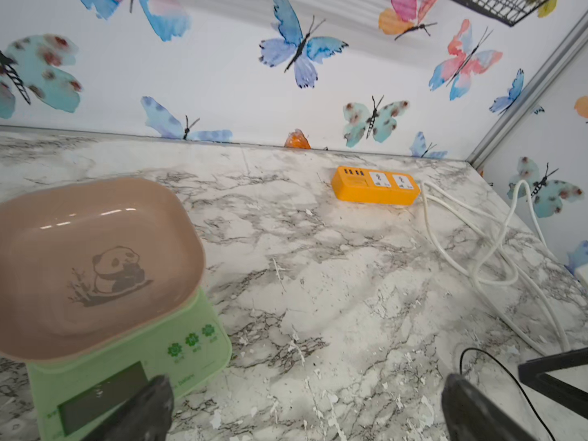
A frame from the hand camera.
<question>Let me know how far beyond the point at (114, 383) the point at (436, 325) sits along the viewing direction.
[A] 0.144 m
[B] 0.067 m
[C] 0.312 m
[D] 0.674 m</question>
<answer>[A] 0.144 m</answer>
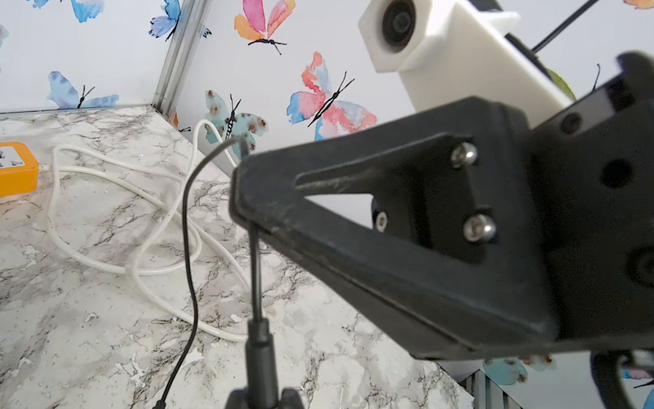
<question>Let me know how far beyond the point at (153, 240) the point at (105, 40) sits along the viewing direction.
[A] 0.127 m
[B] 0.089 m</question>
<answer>[A] 0.127 m</answer>
